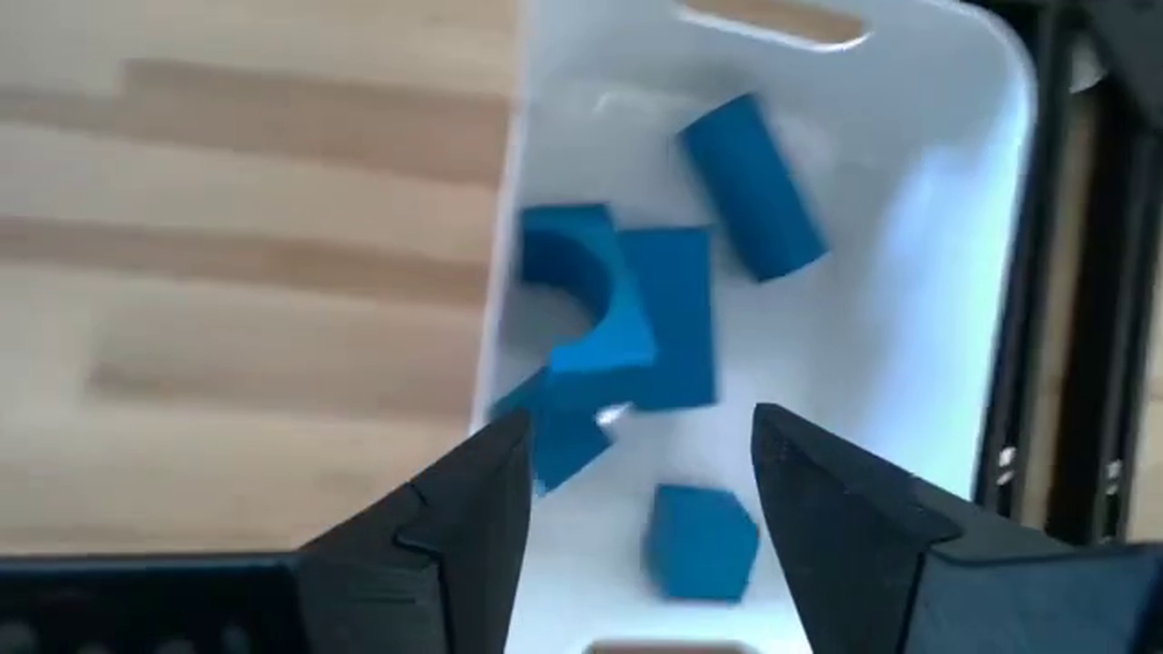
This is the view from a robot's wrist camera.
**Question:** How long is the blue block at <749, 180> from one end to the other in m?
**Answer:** 0.064 m

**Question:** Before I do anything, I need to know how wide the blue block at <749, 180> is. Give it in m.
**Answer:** 0.028 m

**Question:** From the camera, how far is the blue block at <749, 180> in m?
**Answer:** 0.212 m

